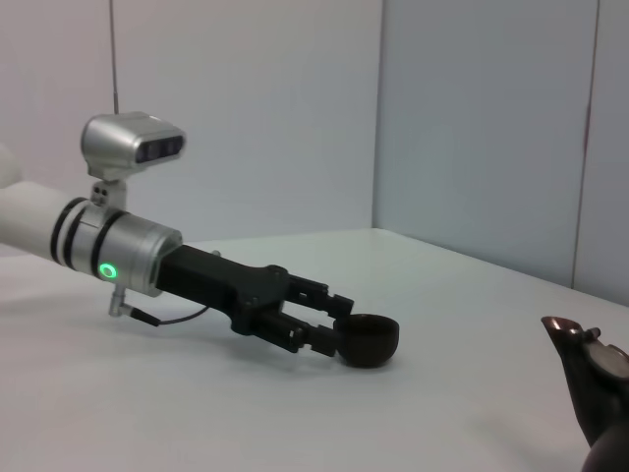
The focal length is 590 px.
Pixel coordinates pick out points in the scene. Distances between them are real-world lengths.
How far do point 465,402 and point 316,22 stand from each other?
0.63 meters

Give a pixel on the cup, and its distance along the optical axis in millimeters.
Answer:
[368,340], 438 millimeters

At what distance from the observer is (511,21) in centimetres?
71.1

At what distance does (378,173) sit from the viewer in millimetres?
961

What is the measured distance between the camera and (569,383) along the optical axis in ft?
0.94

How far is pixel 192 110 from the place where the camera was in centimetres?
80.0

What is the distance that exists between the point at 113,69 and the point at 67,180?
0.15m

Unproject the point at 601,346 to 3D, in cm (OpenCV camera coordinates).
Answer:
(13.2, 5.1, 28.2)

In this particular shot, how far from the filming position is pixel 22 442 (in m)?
0.34

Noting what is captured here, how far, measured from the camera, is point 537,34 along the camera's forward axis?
0.68 meters

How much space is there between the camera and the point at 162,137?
17.44 inches

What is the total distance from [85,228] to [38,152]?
340 millimetres

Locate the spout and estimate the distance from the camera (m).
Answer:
(585, 365), 0.278 m

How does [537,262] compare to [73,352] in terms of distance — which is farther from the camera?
[537,262]

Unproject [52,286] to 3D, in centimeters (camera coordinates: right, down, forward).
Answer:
(-27.8, 5.1, 62.3)

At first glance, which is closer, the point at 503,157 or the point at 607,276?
the point at 607,276

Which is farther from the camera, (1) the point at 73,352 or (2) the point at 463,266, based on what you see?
(2) the point at 463,266

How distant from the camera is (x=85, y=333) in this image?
0.50 meters

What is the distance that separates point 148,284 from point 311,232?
1.639ft
